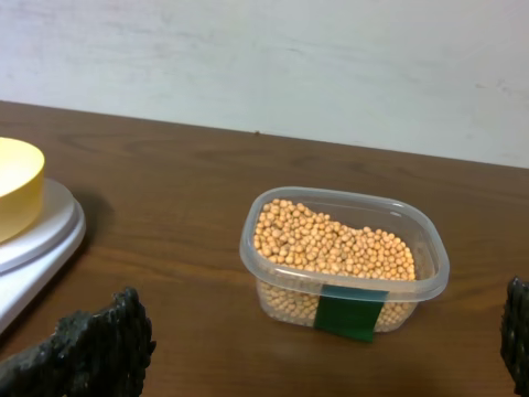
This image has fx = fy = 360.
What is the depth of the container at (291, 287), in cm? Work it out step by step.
Real size ~ 15.0 cm
Edges: (241, 250), (449, 271)
Size in the image = sqrt((449 - 241)**2 + (271 - 250)**2) = 209 px
Distance = focal length * real size / size in the image = 360 * 15.0 / 209 = 25.8 cm
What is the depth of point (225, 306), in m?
0.294
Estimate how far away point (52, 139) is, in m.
0.495
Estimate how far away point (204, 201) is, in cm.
41.6
